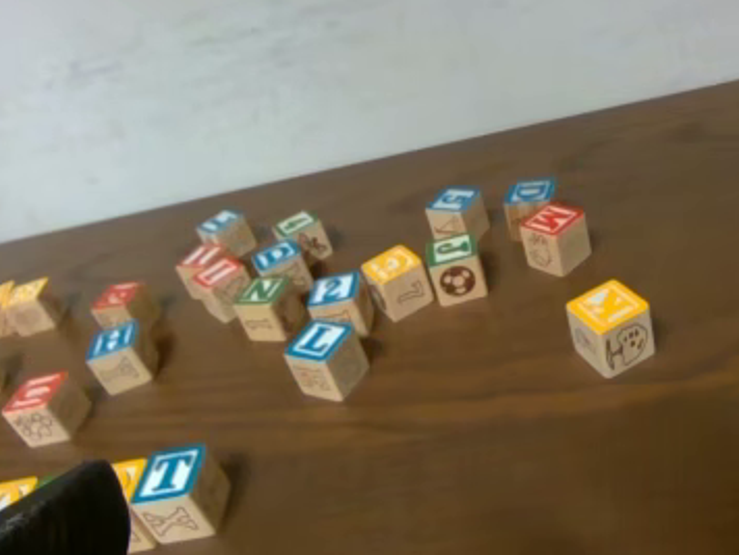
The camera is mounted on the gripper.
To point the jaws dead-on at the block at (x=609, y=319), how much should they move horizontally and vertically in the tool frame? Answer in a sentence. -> The gripper should go 7.6 cm right and 8.6 cm down.
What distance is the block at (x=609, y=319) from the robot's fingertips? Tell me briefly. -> About 23.4 cm from the block at (x=609, y=319).
